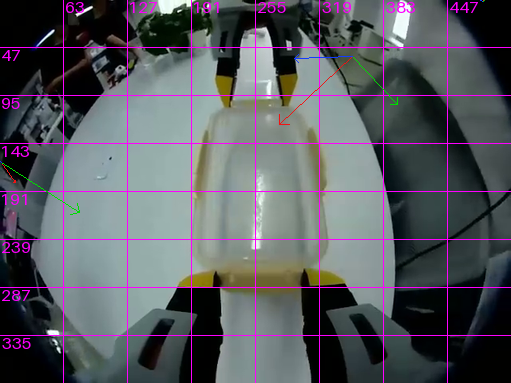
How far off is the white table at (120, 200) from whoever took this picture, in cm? 24.8 cm
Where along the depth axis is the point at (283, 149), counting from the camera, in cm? 23.2 cm
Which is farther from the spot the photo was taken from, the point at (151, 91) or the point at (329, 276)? the point at (151, 91)
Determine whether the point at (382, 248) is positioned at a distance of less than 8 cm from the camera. no
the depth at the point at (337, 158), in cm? 26.1 cm
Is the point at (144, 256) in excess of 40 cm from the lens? no
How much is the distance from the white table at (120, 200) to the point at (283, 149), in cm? 31.5 cm
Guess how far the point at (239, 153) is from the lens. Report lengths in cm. 23.1 cm
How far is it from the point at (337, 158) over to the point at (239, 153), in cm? 16.1 cm
